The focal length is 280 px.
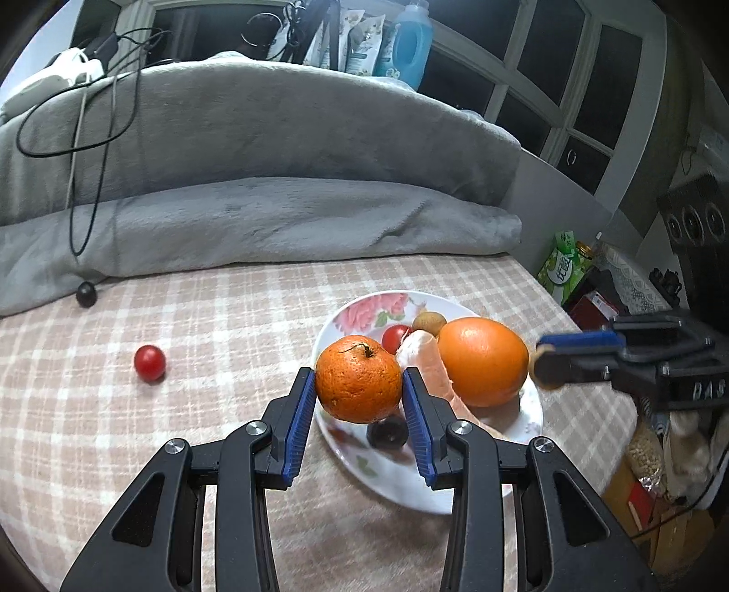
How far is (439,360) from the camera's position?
16.2cm

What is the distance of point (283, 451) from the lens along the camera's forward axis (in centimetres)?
7.1

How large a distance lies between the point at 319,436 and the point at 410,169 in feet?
1.03

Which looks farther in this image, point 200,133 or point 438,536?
point 200,133

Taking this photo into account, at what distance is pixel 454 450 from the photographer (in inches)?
2.81

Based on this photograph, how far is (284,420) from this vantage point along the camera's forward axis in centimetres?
8.3

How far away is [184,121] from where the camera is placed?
0.594 feet

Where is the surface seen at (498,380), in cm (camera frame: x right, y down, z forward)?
(8.9, 5.1, 16.0)

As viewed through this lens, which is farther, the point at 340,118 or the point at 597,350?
the point at 340,118

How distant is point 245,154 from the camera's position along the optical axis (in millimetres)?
235

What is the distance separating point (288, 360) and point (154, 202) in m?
0.19

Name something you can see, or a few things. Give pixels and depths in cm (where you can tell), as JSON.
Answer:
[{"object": "dark grape-like berry", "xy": [387, 433], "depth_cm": 14.5}, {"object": "white floral china plate", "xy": [528, 424], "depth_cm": 16.5}, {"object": "dry stem", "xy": [367, 350], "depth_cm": 11.5}, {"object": "pink checked bedcover", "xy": [205, 319], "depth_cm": 20.5}, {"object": "dark round berry", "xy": [86, 294]}]

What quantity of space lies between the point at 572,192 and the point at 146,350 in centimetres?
82.1

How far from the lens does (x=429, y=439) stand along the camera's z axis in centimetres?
7.5

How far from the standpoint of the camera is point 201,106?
0.18 metres

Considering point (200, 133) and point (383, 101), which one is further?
point (383, 101)

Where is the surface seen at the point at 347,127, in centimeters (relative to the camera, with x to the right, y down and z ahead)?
(-1.2, -18.6, 25.7)

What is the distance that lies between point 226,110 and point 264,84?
43 millimetres
